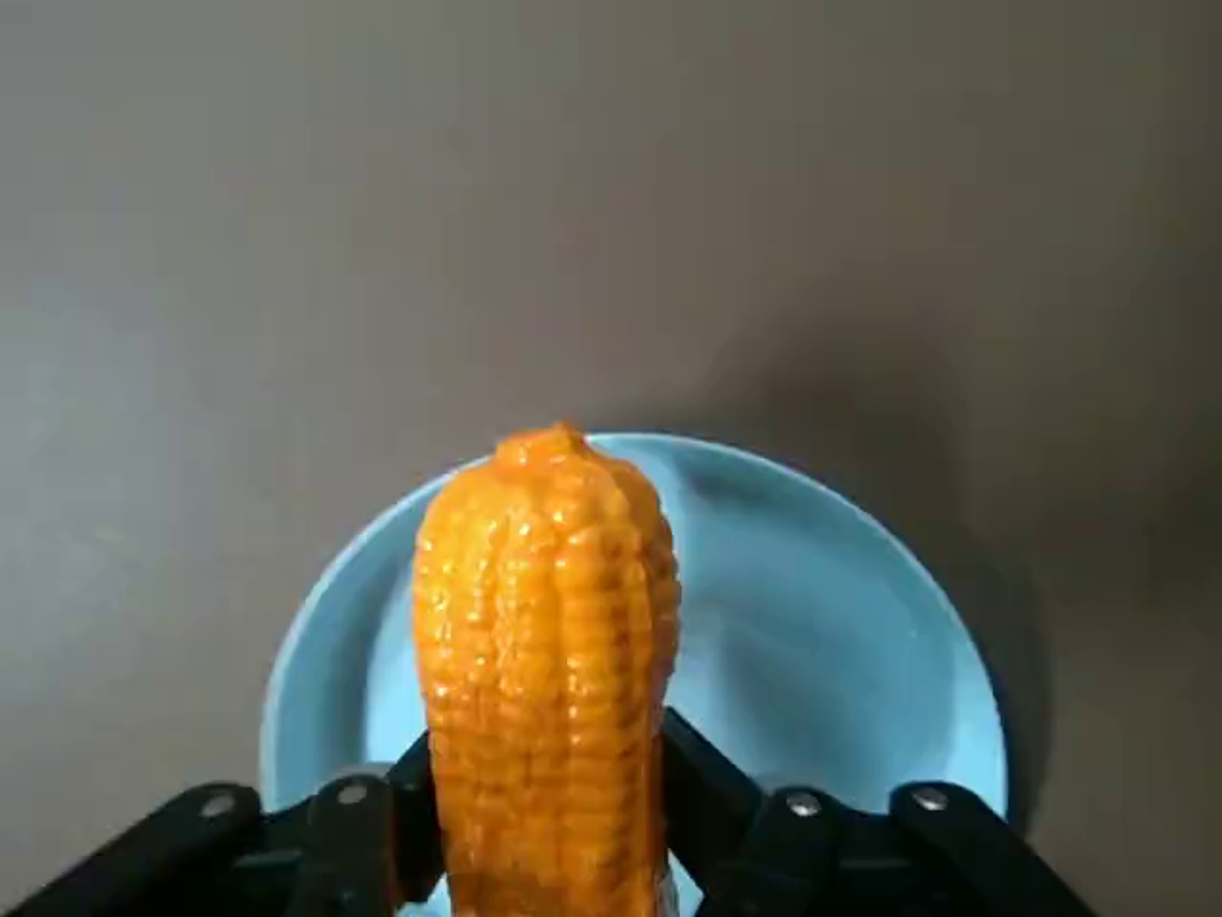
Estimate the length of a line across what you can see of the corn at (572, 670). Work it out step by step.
Real size ≈ 3.8 cm
Edge pixels: (417, 670), (671, 670)
Apparent size = 671 - 417 = 254 px
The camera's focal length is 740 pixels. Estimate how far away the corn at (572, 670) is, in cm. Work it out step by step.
Depth = focal length · real size / apparent size = 740 · 3.8 / 254 = 11.1 cm
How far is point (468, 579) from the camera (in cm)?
10.4
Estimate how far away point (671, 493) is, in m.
0.196
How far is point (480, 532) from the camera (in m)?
0.105
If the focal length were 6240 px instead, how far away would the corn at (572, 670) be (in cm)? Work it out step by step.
Depth = focal length · real size / apparent size = 6240 · 3.8 / 254 = 93.4 cm
